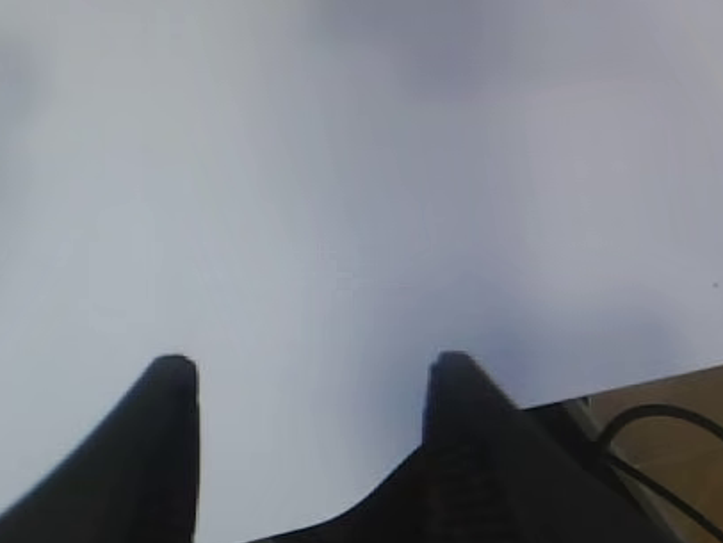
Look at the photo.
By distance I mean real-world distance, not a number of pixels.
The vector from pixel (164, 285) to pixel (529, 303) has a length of 5 inches.
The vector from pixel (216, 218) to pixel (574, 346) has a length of 5 inches.
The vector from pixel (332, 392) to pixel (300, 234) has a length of 2 inches.
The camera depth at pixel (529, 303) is 12 inches.
